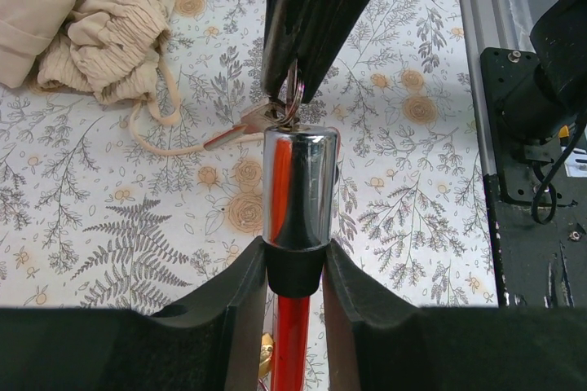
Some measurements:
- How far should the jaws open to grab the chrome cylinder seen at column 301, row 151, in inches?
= 0.9
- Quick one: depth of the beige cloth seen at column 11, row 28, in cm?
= 31.6
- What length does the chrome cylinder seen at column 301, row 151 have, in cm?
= 4.2
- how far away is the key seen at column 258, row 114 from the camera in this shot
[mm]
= 117
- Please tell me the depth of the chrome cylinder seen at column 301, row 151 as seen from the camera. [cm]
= 10.8
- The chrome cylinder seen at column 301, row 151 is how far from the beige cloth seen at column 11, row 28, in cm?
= 36.6
